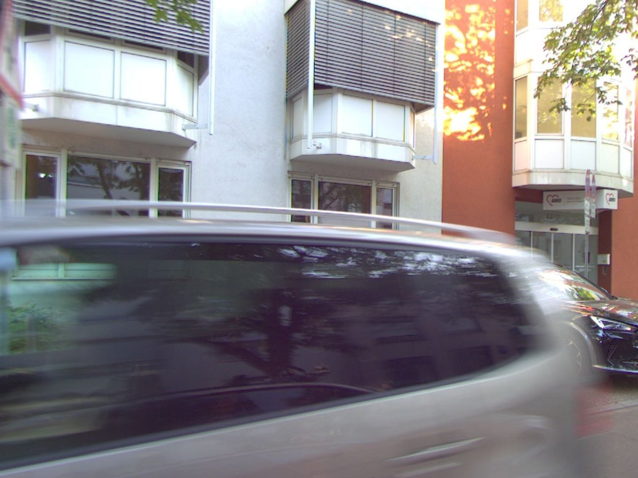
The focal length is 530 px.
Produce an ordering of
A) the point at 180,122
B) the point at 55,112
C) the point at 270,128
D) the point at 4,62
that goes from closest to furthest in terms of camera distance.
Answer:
1. the point at 4,62
2. the point at 55,112
3. the point at 180,122
4. the point at 270,128

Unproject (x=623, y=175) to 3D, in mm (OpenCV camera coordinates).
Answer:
(8570, -1727, 14110)

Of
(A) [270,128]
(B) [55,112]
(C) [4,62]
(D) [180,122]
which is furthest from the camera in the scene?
(A) [270,128]

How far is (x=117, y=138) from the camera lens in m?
9.71

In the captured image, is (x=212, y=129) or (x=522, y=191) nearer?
(x=212, y=129)

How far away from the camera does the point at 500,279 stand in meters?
2.19

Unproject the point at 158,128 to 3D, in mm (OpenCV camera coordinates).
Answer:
(-2639, -1753, 9056)

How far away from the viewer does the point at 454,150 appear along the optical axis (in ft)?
43.4

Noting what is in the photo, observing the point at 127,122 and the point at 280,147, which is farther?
the point at 280,147

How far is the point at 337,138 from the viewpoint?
402 inches

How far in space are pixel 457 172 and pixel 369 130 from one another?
369 cm

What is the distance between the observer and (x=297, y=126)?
10713 millimetres

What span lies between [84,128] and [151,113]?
130 centimetres

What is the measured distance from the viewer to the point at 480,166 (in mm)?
13558

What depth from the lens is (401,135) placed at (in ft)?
35.5

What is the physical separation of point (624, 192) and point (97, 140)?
1440cm

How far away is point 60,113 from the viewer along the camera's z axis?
8.29 metres

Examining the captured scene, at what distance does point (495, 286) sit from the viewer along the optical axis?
6.25 ft

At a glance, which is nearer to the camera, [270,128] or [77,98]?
[77,98]

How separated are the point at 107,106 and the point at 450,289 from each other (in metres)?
7.58

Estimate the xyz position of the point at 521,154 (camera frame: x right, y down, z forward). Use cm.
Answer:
(542, -216, 1363)

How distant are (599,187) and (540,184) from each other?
1.53m

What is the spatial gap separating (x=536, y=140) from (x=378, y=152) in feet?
17.6
